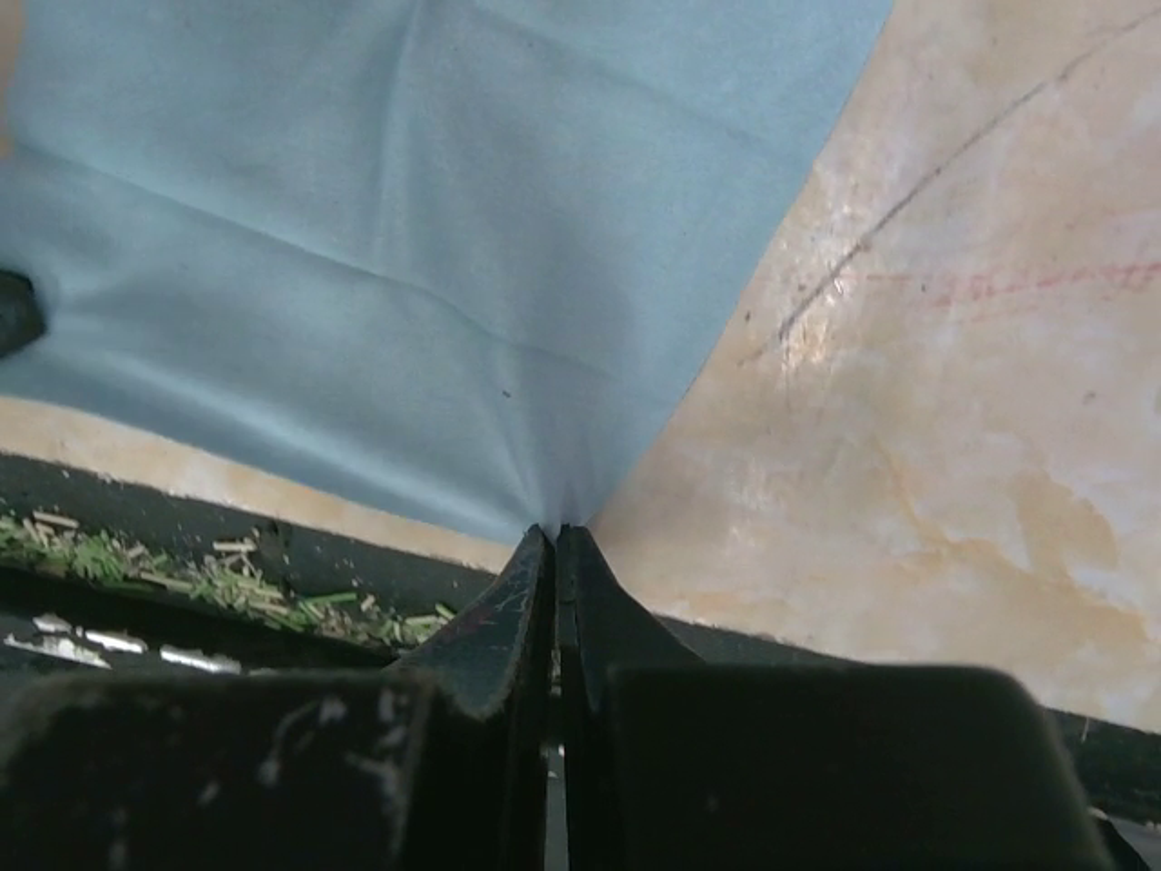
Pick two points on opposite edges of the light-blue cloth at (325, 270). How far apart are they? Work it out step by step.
True size ≈ 13.6 cm
Edge pixels: (17, 270), (751, 270)
Apparent size = 751 - 17 = 734 px
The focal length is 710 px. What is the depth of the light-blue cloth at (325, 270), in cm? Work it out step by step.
Distance = focal length × true size / apparent size = 710 × 13.6 / 734 = 13.2 cm
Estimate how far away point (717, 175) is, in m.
0.12
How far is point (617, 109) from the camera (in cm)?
12.0
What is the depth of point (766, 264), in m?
0.13
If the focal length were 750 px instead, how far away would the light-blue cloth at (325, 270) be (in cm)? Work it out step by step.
Distance = focal length × true size / apparent size = 750 × 13.6 / 734 = 13.9 cm
